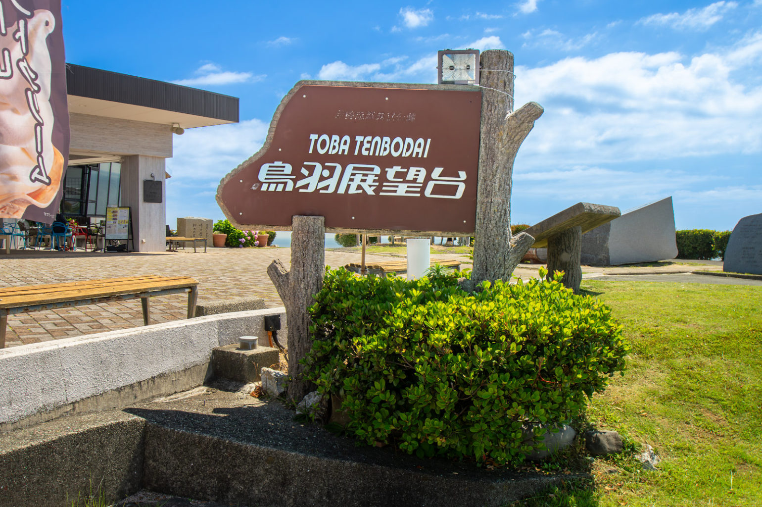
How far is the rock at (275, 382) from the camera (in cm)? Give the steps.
Edge pixels: (273, 370), (273, 397)
True span ≈ 23.0 cm
Span in the image = 397 − 370 = 27 px
Focal length ≈ 490 px
Distance from the camera = focal length × true span ÷ span in the image = 490 × 23.0 ÷ 27 = 417.4 cm
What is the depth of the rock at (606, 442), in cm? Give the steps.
Edge pixels: (585, 443), (622, 442)
True span ≈ 25.5 cm
Span in the image = √((622 − 585)² + (443 − 442)²) = 37 px
Distance from the camera = focal length × true span ÷ span in the image = 490 × 25.5 ÷ 37 = 337.7 cm
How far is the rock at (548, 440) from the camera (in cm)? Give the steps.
Edge pixels: (525, 438), (575, 432)
True span ≈ 33.3 cm
Span in the image = √((575 − 525)² + (438 − 432)²) = 50 px
Distance from the camera = focal length × true span ÷ span in the image = 490 × 33.3 ÷ 50 = 326.3 cm
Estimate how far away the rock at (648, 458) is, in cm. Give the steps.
Edge pixels: (641, 450), (656, 469)
True span ≈ 16.5 cm
Span in the image = √((656 − 641)² + (469 − 450)²) = 24 px
Distance from the camera = focal length × true span ÷ span in the image = 490 × 16.5 ÷ 24 = 336.9 cm
